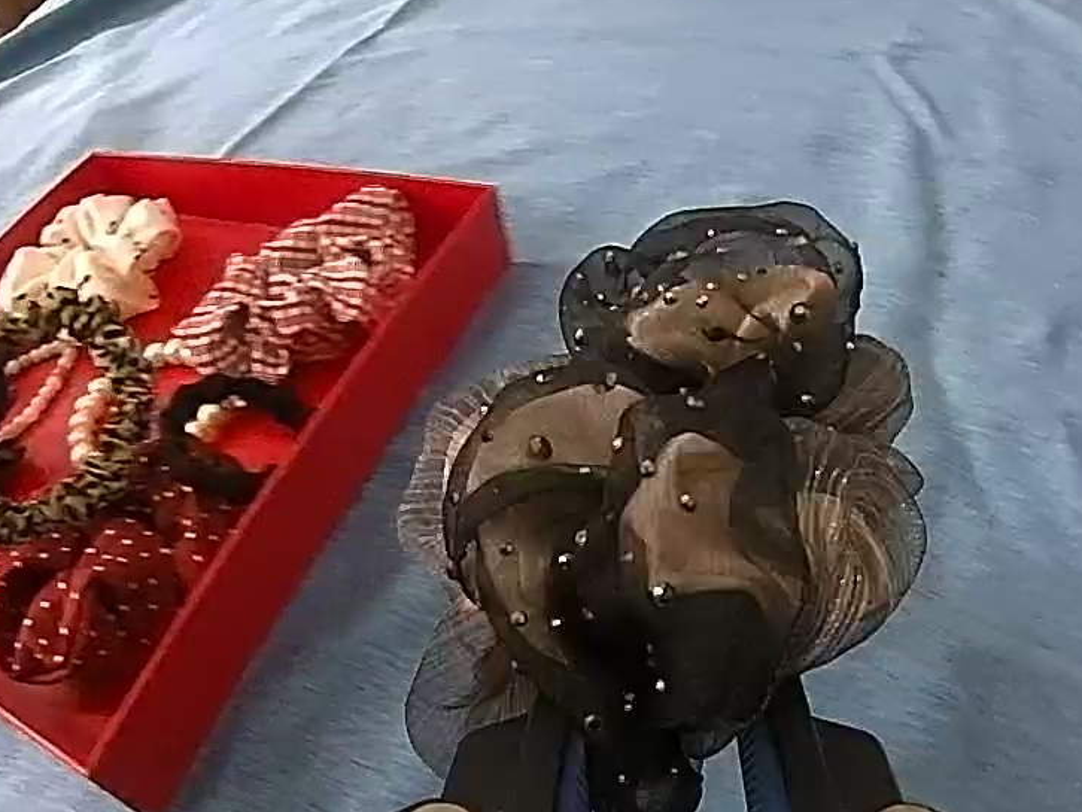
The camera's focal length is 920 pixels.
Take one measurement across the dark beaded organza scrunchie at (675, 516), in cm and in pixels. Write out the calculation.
True size ≈ 8.3 cm
Opposite edges: (423, 754), (855, 316)
Size in pixels = √((855 - 423)² + (754 - 316)²) = 615 px
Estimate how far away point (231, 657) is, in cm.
21.9
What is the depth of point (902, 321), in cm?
29.7
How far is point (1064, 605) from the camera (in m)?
0.219
